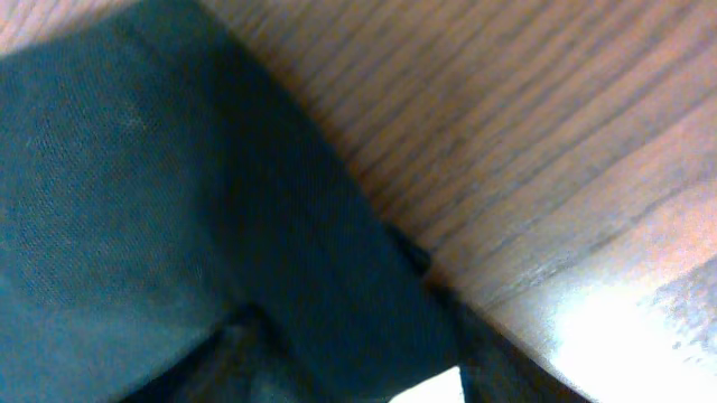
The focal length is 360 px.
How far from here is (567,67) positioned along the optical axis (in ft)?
0.266

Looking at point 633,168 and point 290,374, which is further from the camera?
point 290,374

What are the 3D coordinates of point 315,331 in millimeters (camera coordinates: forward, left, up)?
(101, 11, -37)

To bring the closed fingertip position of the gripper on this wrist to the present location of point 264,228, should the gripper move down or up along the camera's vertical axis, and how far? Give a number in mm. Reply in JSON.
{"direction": "up", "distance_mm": 27}

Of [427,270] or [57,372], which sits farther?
[57,372]

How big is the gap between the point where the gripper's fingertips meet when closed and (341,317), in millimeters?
6

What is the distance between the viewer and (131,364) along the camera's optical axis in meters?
0.120

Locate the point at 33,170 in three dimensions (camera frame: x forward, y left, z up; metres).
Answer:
(0.103, 0.092, 0.008)

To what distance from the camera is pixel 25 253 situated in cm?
11.1

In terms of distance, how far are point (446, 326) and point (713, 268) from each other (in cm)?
6.2

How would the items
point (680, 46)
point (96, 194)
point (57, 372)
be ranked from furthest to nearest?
1. point (57, 372)
2. point (96, 194)
3. point (680, 46)

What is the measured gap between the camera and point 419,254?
0.096 m

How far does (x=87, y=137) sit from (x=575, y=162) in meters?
0.126

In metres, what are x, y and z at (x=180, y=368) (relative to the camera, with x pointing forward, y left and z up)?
(0.062, 0.030, -0.029)

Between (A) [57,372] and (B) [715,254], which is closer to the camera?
(B) [715,254]

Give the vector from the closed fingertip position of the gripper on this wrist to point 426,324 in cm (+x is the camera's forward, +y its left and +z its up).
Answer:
(0.2, -1.9, 0.2)

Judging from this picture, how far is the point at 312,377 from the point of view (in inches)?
4.08

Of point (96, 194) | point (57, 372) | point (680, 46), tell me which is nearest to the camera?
point (680, 46)

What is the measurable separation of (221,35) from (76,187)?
0.060 m

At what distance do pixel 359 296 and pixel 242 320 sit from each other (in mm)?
30

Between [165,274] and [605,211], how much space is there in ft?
0.382

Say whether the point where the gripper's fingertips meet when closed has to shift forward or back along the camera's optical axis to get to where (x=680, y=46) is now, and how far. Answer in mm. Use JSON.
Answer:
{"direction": "back", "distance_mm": 19}

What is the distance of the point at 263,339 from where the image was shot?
10.1 centimetres

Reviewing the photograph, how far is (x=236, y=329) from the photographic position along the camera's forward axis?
8.0cm

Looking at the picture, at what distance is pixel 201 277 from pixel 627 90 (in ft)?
0.380

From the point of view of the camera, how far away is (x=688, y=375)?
0.290 ft

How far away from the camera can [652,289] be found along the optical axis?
0.086 metres
